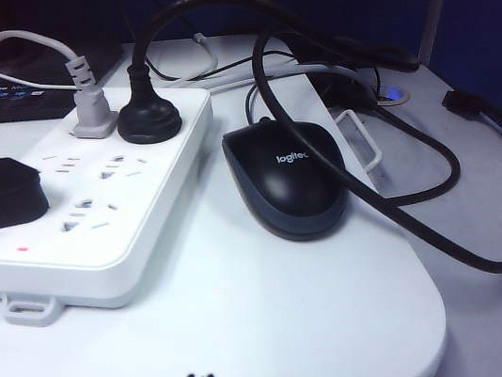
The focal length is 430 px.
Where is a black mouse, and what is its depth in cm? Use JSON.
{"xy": [287, 175], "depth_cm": 21.3}
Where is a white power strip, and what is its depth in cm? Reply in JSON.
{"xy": [75, 212], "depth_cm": 19.5}
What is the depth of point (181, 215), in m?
0.237
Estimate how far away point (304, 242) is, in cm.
21.7
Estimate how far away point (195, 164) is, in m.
0.277
